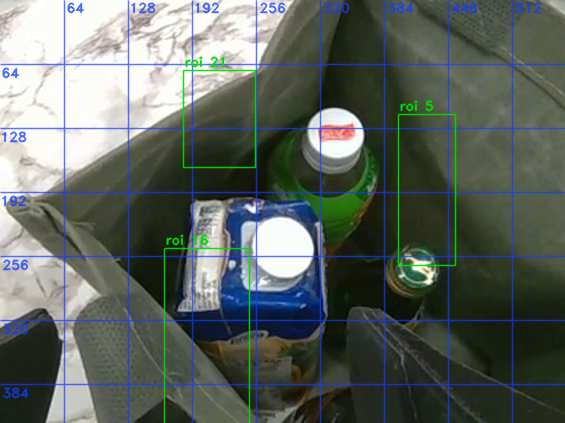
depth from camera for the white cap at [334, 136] About 319 mm.
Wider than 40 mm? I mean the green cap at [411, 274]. Nope.
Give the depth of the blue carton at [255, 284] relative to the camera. About 282 mm.
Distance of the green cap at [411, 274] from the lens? About 332 mm.
